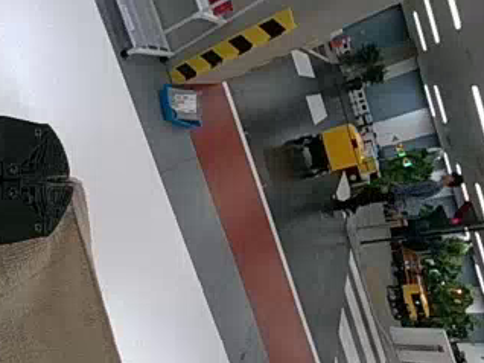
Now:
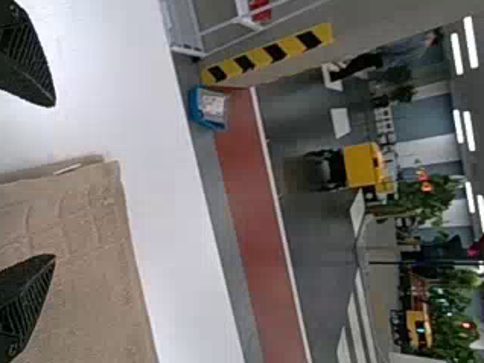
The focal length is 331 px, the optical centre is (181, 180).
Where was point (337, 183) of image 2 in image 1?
[319, 168]
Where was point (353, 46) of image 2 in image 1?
[317, 30]
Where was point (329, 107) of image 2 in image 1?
[303, 94]
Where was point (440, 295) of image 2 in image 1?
[432, 265]
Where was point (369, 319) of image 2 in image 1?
[366, 298]
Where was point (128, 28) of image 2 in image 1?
[56, 19]
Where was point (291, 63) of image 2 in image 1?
[258, 53]
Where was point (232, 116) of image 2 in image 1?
[206, 112]
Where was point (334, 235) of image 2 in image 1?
[323, 220]
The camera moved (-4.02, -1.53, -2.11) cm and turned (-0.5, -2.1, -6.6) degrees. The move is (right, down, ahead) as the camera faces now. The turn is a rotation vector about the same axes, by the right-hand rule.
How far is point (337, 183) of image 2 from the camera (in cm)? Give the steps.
Match in image 1: (319, 168)
Lens distortion: small
Corrected for the turn = (319, 168) rotated by (0.5, 2.1, 6.6) degrees = (334, 182)
Shift in x = 334 - 337 = -3 px, too small to triangulate
Depth by eye ≈ 436.7 cm
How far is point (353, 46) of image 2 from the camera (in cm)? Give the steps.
Match in image 1: (317, 30)
Lens distortion: small
Corrected for the turn = (317, 30) rotated by (0.5, 2.1, 6.6) degrees = (349, 42)
Shift in x = 349 - 353 = -4 px, too small to triangulate
Depth by eye ≈ 199.2 cm
